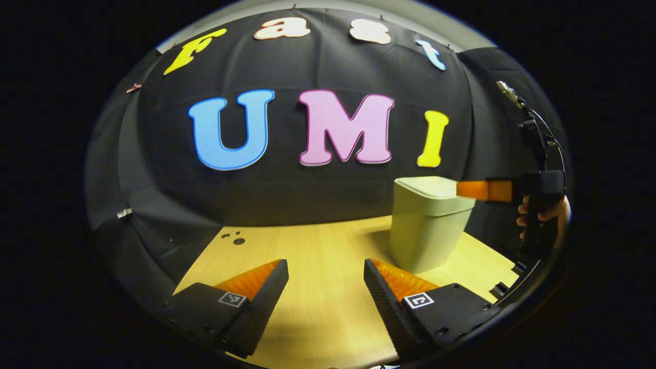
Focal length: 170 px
Ranking the wooden table near (308, 308) and pixel (241, 117) by distance from the camera, which comes out farther?
Answer:
pixel (241, 117)
Which has the larger distance to the camera, the pale green desktop bin near (427, 230) or pixel (309, 206)?
Answer:
pixel (309, 206)
distance from camera to pixel (254, 236) (inches)? Roughly is fine. Number only.
Answer:
26
Check which of pixel (395, 254) and pixel (345, 238) is farther from the camera.
Answer:
pixel (345, 238)
Please give distance of the pale green desktop bin near (427, 230) from the wooden table near (308, 308). (Unit: inches) Roughly is fine. Number only.
Answer:
15
Estimate, in the real 3D scene, the distance from pixel (254, 236) to pixel (345, 256). (Unit: inches) Roughly is fine. Number only.
Answer:
16
Report the point-to-point distance between pixel (241, 117) and pixel (309, 206). (Unit: inches) Roughly is fine. Number only.
Answer:
19
